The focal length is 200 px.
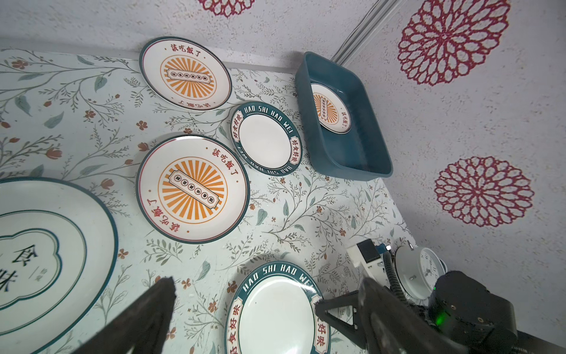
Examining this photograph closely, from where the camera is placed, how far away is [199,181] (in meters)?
0.344

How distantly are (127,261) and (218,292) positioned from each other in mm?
132

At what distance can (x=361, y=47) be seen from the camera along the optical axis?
0.653m

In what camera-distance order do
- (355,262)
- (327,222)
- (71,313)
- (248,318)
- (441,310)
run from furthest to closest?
1. (327,222)
2. (355,262)
3. (248,318)
4. (441,310)
5. (71,313)

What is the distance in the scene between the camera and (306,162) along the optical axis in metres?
0.494

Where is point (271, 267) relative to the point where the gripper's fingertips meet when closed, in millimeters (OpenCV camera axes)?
(10, 94, 239)

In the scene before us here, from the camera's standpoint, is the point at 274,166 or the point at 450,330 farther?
the point at 274,166

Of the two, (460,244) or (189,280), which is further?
(460,244)

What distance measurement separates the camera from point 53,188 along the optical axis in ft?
0.807

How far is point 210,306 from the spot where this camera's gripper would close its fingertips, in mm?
245

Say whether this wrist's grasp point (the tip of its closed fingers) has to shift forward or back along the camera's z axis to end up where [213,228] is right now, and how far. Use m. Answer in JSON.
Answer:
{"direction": "forward", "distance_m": 0.227}

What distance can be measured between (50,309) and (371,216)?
606mm

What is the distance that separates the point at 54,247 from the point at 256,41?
556mm

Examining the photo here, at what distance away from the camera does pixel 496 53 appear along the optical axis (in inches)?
17.25

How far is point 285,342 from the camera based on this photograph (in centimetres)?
31.3

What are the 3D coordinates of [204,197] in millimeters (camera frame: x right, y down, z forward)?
(-105, 35, 337)

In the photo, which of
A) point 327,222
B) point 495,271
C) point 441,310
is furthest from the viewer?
point 495,271

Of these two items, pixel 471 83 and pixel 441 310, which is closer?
pixel 441 310

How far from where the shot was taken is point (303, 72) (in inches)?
20.96

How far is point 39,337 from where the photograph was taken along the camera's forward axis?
20.0cm

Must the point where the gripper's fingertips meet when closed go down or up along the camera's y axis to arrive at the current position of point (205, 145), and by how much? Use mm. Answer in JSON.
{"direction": "up", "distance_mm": 103}

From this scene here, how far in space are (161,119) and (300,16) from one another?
0.434 metres

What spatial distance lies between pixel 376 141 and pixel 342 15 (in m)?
0.353

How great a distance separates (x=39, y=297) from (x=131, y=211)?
0.118m

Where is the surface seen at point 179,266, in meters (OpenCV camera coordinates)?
(-0.126, 0.124, 0.289)

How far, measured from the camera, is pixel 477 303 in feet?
0.746

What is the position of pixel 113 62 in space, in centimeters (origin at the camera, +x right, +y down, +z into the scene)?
(-27.9, -19.5, 36.1)
